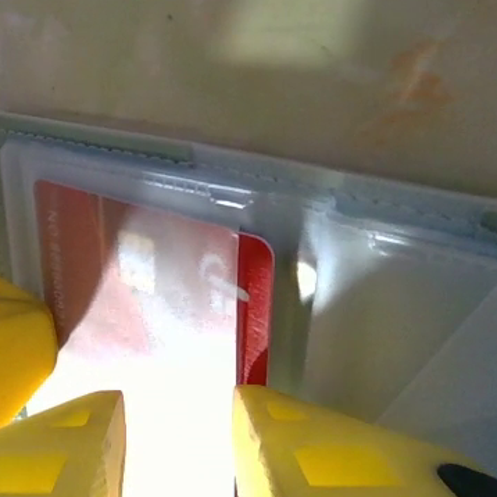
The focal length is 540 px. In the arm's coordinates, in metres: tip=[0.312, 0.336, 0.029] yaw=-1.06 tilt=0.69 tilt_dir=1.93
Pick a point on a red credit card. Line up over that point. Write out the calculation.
Red credit card: pixel (157, 295)
Going straight down, the gripper lands at: (209, 387)
Error right in the picture ≈ -0.011 m
Error up in the picture ≈ 0.015 m
Picture right, in the arm's axes = (cos(yaw), sin(yaw)) = (cos(-1.06), sin(-1.06)) = (0.489, -0.872)
Picture up, in the arm's axes = (-sin(yaw), cos(yaw)) = (0.872, 0.489)
Move = error right · picture right + error up · picture up = -0.011 · (0.489, -0.872) + 0.015 · (0.872, 0.489) = (0.008, 0.017) m
Target = tip + move = (0.312, 0.336) + (0.008, 0.017) = (0.320, 0.353) m
Distance to move = √(0.008² + 0.017²) = 0.019 m
Lined up to begin with (within 0.02 m)? 0.019 < 0.02, so yes
